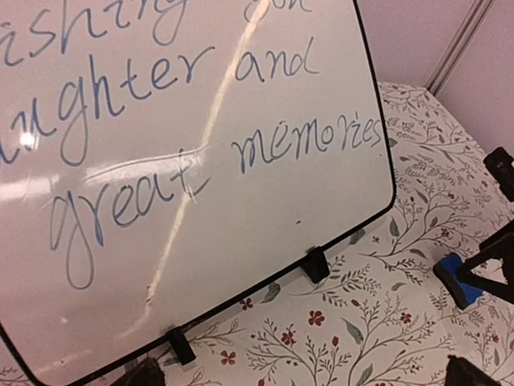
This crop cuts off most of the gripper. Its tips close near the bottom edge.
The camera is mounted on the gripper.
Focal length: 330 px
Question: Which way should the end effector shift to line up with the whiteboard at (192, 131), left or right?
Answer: left

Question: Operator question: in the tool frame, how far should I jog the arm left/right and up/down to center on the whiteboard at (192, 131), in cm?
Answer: left: 8.3, up: 4.3

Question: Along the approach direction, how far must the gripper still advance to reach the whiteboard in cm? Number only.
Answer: 17.0

